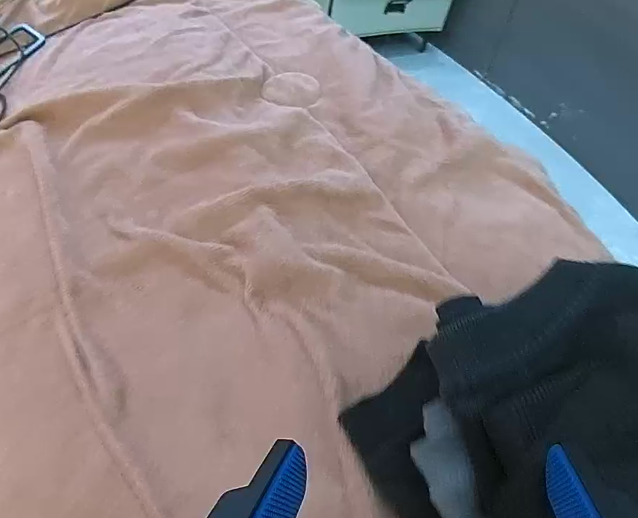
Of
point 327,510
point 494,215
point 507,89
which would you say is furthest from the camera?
point 507,89

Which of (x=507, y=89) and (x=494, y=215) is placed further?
(x=507, y=89)

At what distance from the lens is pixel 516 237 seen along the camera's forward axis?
0.833ft

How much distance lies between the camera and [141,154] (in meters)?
0.28

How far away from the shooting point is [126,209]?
25.1 cm

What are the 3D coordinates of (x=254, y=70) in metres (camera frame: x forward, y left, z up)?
(0.341, 0.058, 0.153)

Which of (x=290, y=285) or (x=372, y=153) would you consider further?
(x=372, y=153)

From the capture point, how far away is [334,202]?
0.26m

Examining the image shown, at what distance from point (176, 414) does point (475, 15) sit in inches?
50.03

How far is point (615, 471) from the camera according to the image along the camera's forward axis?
0.351 feet

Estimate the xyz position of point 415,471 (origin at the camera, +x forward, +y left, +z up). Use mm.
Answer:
(150, -34, -79)

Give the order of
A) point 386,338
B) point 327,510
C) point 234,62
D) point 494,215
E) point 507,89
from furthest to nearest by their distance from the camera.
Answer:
point 507,89 > point 234,62 > point 494,215 > point 386,338 > point 327,510

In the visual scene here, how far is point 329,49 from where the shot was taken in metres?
0.37

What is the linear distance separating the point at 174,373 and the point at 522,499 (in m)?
0.15

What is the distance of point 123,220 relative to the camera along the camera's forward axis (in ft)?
0.81

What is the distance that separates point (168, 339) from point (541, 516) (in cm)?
17.5

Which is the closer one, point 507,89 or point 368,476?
point 368,476

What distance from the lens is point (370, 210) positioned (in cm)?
25.6

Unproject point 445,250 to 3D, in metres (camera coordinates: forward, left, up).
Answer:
(0.244, -0.070, 0.006)

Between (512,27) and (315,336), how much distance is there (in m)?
1.14

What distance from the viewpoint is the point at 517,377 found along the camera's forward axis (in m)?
0.12

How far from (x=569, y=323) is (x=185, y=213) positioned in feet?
0.67

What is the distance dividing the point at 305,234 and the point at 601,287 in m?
0.15
